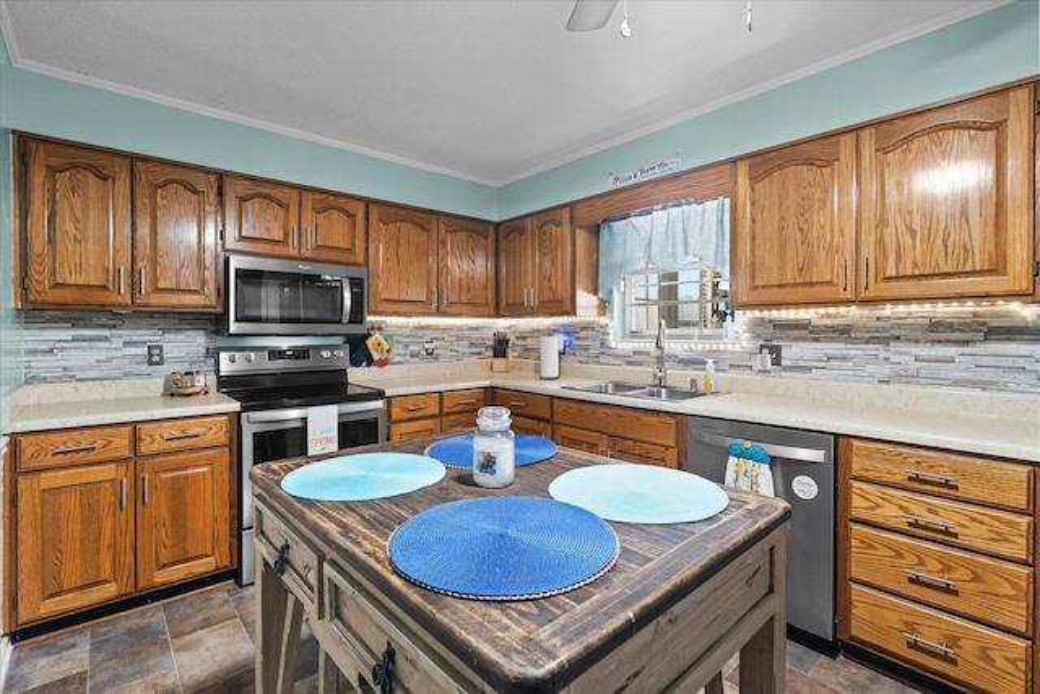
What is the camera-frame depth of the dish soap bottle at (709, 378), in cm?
292.0
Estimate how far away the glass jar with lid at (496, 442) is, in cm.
116.8
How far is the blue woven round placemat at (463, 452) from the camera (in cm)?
147.4
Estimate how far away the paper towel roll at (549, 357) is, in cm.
372.5
